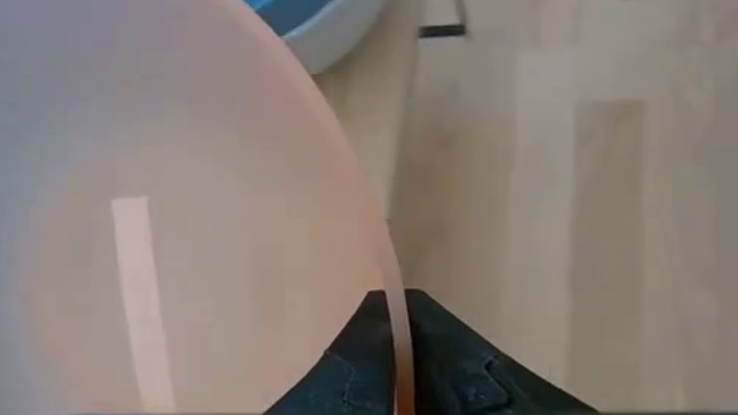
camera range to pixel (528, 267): 366 mm
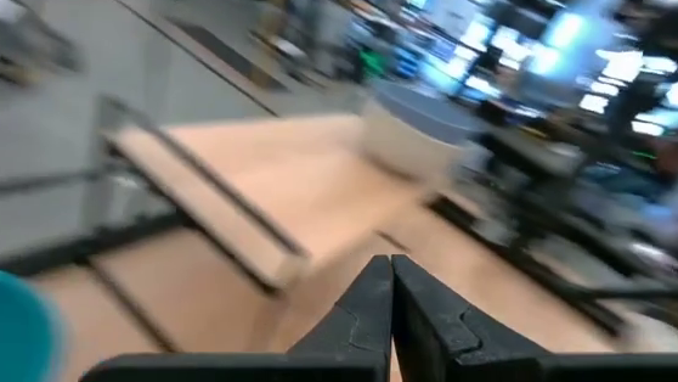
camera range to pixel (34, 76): 2114 mm
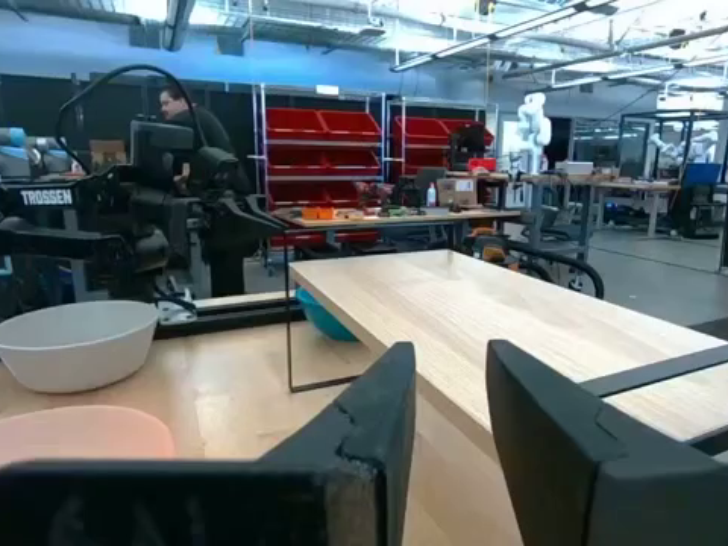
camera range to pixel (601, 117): 5789 mm
